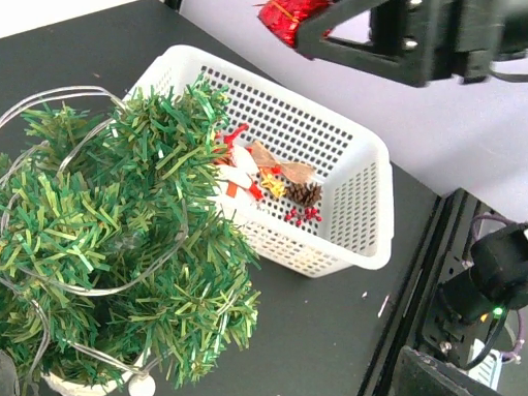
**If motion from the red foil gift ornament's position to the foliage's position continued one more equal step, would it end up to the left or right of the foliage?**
left

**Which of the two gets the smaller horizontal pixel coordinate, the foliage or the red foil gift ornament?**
the foliage

